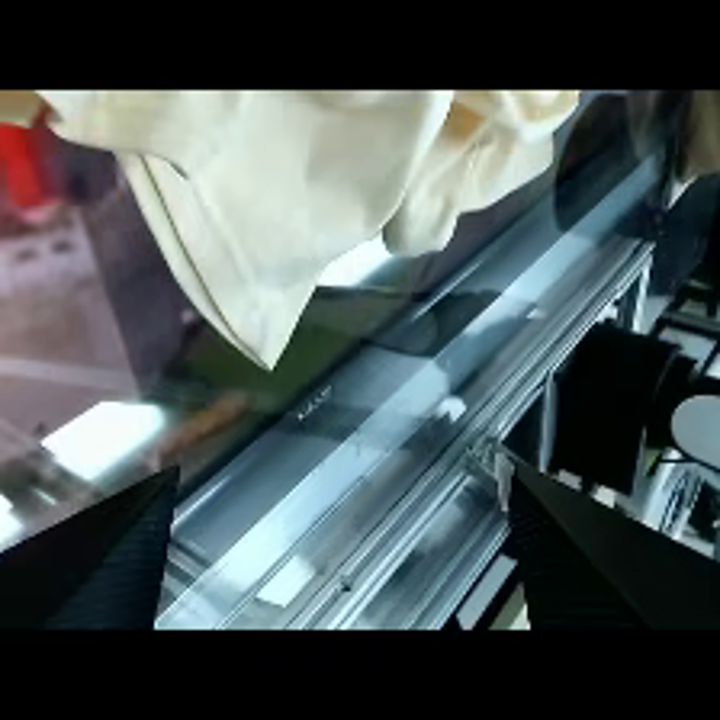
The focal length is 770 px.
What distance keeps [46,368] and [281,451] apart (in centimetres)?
15.3

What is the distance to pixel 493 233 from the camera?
0.514 meters

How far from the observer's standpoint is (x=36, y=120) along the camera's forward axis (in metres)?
0.232

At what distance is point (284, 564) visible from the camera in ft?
1.325

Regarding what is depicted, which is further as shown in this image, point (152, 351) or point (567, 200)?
point (567, 200)

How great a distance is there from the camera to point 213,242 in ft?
0.924

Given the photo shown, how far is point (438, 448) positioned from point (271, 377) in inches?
7.67

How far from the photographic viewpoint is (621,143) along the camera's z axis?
64.6 cm

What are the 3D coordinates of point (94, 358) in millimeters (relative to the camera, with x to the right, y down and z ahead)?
(-88, -5, 282)

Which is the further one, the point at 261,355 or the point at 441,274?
the point at 441,274

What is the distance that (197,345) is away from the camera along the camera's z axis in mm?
324

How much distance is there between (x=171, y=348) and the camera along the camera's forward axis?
1.024 feet

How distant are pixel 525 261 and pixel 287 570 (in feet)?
0.955

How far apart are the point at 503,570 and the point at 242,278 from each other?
488mm

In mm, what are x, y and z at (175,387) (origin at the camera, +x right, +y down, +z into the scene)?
(-67, 6, 321)

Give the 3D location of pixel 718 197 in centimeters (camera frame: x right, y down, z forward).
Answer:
(50.3, -23.0, 101.5)

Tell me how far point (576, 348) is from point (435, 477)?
20.5 centimetres

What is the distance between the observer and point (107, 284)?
0.275 meters

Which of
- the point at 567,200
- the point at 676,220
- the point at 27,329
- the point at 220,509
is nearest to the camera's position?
the point at 27,329

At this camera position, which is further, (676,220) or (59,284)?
(676,220)

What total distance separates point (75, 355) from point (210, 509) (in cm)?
11.9

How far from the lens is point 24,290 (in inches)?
9.76

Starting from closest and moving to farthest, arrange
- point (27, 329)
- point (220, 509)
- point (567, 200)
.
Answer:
point (27, 329), point (220, 509), point (567, 200)
